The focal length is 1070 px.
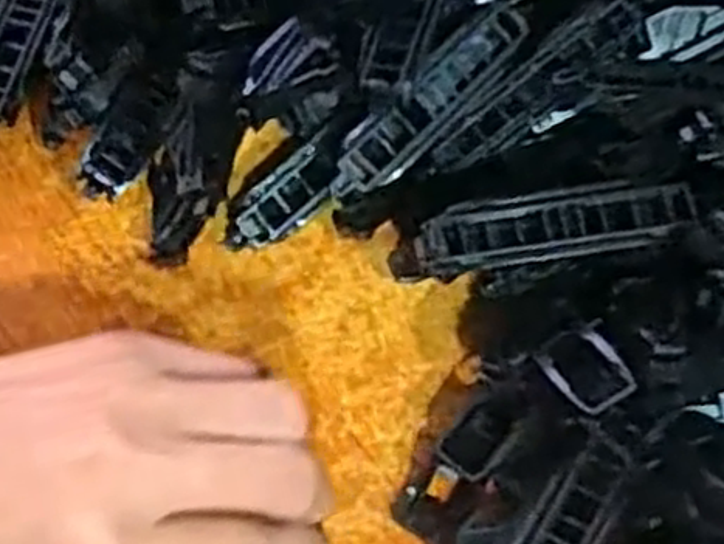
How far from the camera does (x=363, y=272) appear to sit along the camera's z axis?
351mm

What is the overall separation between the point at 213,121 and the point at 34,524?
137mm

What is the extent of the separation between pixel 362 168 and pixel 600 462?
0.111m

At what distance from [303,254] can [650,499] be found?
12.7cm

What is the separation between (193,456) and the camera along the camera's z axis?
9.74 inches

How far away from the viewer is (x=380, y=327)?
346mm

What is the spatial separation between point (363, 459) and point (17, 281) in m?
0.122

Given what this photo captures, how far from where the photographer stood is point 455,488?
33.1 centimetres

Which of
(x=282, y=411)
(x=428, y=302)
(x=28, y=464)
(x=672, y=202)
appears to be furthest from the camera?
(x=428, y=302)

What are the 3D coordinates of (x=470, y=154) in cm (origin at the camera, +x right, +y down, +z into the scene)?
(3.4, -3.8, 34.9)

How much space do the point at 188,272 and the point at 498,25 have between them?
0.126 meters

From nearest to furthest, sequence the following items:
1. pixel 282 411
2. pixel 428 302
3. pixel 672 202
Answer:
1. pixel 282 411
2. pixel 672 202
3. pixel 428 302

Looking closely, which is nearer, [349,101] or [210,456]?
[210,456]

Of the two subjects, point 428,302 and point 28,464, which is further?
point 428,302

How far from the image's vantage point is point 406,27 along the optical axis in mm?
321

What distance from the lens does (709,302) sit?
1.061 ft

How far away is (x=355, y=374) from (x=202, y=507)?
9.9cm

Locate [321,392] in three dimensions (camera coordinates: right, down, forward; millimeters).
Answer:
(-13, 38, 335)

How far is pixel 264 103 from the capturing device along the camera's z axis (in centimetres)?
30.9

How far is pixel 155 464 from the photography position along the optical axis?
0.239m

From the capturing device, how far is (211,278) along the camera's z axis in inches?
13.41

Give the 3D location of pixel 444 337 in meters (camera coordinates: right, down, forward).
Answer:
(0.026, 0.021, 0.348)

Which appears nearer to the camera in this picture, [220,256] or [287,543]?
[287,543]
